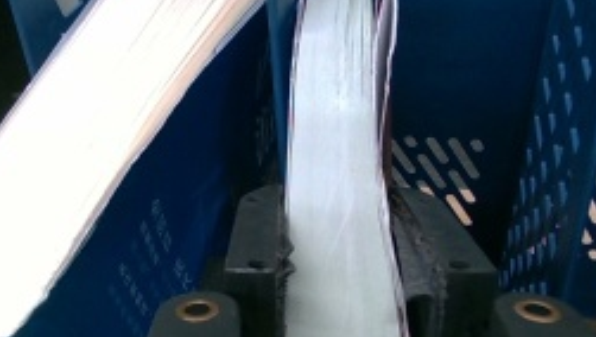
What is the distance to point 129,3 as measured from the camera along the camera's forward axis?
17.0 cm

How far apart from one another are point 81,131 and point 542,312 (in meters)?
0.102

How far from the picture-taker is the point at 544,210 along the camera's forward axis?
0.599 ft

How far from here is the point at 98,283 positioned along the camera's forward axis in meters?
0.102

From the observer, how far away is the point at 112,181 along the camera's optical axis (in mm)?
106

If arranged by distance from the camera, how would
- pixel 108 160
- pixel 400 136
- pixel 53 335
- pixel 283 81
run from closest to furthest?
pixel 53 335
pixel 108 160
pixel 283 81
pixel 400 136

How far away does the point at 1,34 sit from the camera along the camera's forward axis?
4.731ft

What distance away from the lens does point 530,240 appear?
205mm

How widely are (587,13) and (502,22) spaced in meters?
0.065

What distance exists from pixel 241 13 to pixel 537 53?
0.430 feet

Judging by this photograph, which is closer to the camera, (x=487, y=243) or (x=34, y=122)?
(x=34, y=122)

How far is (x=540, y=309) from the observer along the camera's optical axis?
0.235ft

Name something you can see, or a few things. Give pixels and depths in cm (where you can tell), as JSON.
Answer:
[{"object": "thin book", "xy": [340, 219]}, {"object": "blue-covered book", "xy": [62, 148], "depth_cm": 11.6}]

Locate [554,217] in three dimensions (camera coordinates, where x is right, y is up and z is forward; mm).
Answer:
(84, -16, 168)

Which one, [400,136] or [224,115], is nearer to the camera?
[224,115]

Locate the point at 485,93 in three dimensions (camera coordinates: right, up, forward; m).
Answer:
(0.085, 0.034, 0.237)

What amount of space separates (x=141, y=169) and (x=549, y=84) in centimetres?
15.2

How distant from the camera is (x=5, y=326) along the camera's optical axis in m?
0.082
